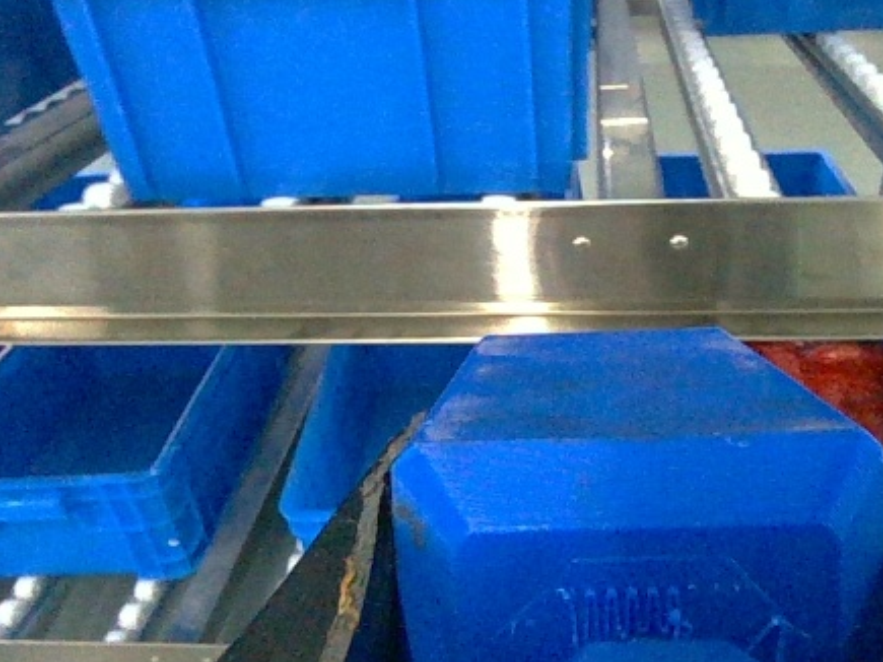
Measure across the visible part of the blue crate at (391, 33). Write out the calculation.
Actual size ≈ 32.5 cm
Opposite edges: (73, 51), (590, 23)
Apparent size = sqrt((590 - 73)^2 + (51 - 23)^2) = 518 px
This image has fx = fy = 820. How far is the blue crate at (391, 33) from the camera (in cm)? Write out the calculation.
Distance from the camera = focal length * actual size / apparent size = 820 * 32.5 / 518 = 51.4 cm
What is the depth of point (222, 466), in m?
1.061
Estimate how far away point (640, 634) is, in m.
0.068
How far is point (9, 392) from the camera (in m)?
1.102
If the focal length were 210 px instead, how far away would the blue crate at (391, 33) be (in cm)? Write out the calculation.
Distance from the camera = focal length * actual size / apparent size = 210 * 32.5 / 518 = 13.2 cm
